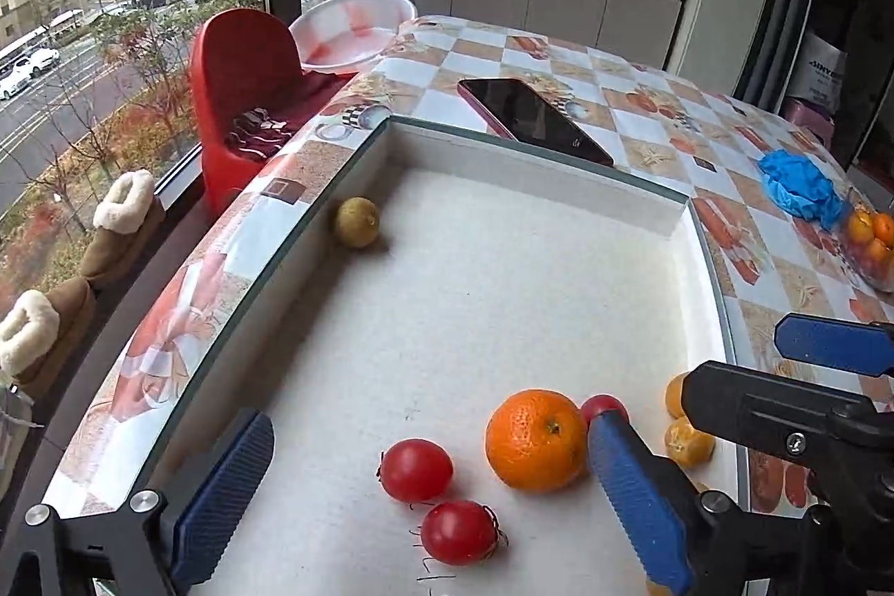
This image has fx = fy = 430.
Vertical direction in the photo, the bowl at pixel x=343, y=32 to the small tan fruit at pixel x=358, y=217: down.
the small tan fruit at pixel x=358, y=217 is the destination; in depth from the camera, the bowl at pixel x=343, y=32 goes closer
In this photo, the way the phone at pixel x=508, y=104 must go, left or right, to reach the bowl at pixel x=343, y=32 is left.
